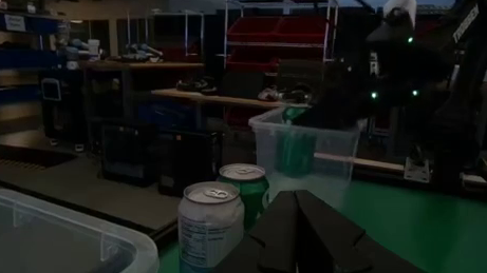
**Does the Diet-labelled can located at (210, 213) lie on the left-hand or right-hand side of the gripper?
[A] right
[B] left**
[B] left

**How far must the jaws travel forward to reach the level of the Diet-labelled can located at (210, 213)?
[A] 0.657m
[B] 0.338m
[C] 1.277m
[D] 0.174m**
[D] 0.174m

